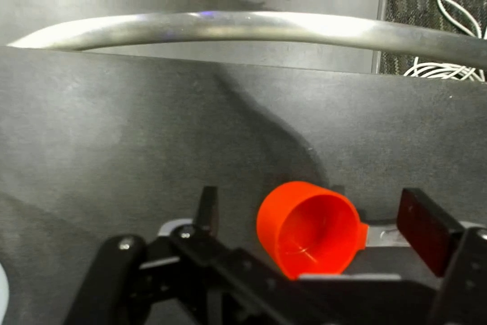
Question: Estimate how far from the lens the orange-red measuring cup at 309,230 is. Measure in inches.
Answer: 8.4 in, roughly.

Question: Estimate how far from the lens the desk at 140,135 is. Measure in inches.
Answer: 8.3 in, roughly.

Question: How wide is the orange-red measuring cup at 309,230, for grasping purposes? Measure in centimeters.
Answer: 5.3 cm, roughly.

